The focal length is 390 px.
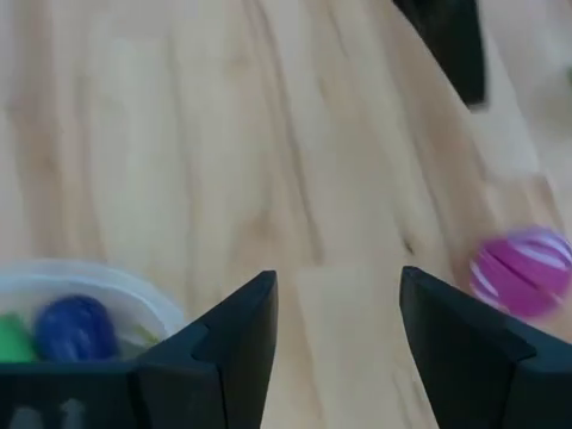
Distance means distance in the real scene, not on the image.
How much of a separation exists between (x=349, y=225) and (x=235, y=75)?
0.418 ft

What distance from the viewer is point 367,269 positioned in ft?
0.756

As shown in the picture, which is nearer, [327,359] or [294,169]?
[327,359]

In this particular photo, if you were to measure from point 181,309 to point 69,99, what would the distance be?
15.9 cm

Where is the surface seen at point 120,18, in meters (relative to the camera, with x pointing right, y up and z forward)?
(-0.116, 0.138, 0.275)

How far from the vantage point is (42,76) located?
26.5 cm

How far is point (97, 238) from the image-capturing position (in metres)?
0.238

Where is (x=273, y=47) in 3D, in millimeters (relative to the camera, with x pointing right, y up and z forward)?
(-9, 116, 268)

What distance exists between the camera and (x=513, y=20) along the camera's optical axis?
27.1 centimetres

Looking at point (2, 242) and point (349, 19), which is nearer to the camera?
point (2, 242)

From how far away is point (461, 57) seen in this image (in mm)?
143

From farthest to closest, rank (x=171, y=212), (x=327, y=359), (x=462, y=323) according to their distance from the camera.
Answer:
(x=171, y=212)
(x=327, y=359)
(x=462, y=323)

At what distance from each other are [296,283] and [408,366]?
0.080 meters

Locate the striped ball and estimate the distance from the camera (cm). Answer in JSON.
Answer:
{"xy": [524, 273], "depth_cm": 18.3}

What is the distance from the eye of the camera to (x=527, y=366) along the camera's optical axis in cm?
5.4

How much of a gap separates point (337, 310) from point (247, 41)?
191 millimetres

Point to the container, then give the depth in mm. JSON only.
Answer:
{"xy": [48, 279], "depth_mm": 182}

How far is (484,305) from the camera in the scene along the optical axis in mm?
77

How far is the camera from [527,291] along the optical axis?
18.6 cm
